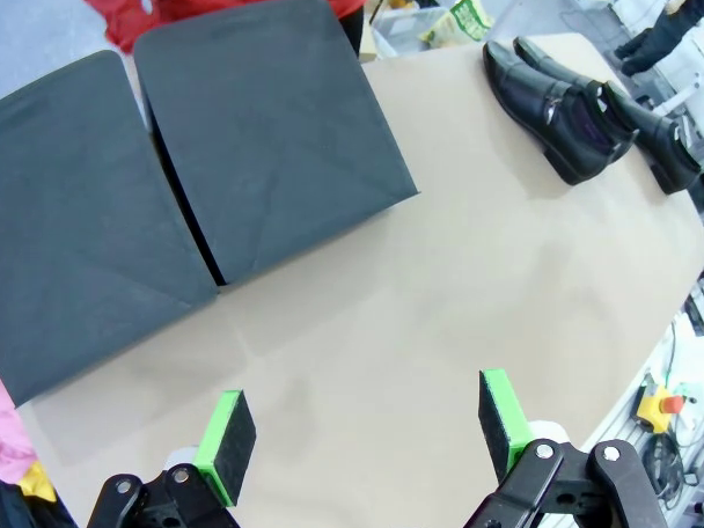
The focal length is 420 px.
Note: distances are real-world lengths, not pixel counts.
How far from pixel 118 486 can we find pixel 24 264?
28.8 cm

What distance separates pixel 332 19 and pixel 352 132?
133 mm

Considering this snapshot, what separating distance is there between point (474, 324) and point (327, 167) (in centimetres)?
24.4

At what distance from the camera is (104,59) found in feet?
0.99

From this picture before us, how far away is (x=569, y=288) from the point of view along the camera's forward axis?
1.735 feet

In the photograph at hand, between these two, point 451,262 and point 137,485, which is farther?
point 451,262

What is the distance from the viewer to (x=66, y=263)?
287 mm

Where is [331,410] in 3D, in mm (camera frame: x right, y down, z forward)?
(-20, 143, 394)

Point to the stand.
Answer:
[264, 126]

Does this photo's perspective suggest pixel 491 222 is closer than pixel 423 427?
No

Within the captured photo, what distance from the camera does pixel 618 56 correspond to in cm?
248.3

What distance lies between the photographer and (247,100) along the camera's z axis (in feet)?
1.17

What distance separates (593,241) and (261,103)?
51.4cm

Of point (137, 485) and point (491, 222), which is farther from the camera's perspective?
point (491, 222)

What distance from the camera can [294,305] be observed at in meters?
0.41

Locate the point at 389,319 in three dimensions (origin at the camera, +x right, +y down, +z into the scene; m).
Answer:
(0.040, 0.058, 0.440)

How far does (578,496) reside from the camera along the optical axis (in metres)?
0.08

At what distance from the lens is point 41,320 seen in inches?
10.82
